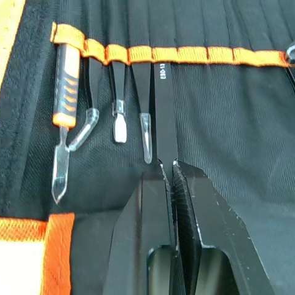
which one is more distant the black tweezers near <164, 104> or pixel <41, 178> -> the black tweezers near <164, 104>
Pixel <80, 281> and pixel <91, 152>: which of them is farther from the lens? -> pixel <91, 152>
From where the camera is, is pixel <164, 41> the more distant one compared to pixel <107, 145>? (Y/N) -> Y
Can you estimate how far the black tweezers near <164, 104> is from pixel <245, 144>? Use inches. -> approx. 1.9 in
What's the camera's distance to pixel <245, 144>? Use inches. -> approx. 5.2 in
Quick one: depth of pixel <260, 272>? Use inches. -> approx. 2.0 in
